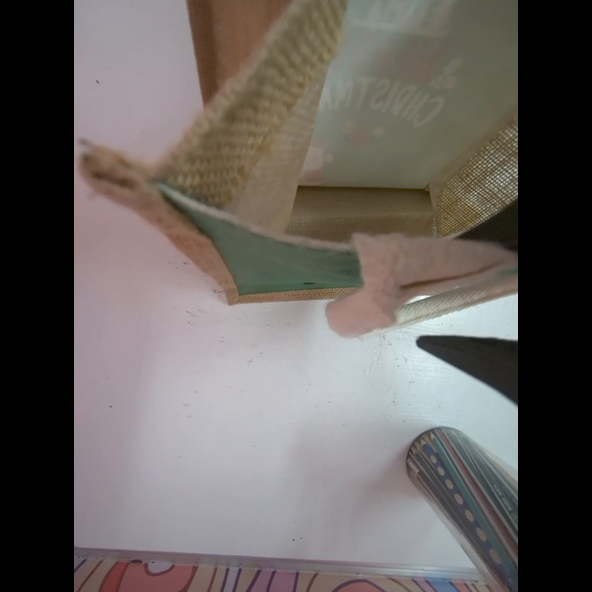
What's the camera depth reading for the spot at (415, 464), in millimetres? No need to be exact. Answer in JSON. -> {"value_mm": 278}
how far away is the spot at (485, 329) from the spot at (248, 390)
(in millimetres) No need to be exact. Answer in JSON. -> {"value_mm": 280}
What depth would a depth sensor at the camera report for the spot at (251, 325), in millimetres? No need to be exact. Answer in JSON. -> {"value_mm": 287}
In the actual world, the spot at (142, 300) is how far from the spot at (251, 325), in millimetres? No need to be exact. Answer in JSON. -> {"value_mm": 118}
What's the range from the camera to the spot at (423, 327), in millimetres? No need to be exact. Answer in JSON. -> {"value_mm": 302}
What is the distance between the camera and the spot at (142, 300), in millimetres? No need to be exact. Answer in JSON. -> {"value_mm": 280}
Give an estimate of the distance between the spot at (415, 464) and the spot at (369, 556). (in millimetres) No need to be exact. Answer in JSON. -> {"value_mm": 127}
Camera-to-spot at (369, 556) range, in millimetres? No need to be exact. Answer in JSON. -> {"value_mm": 285}
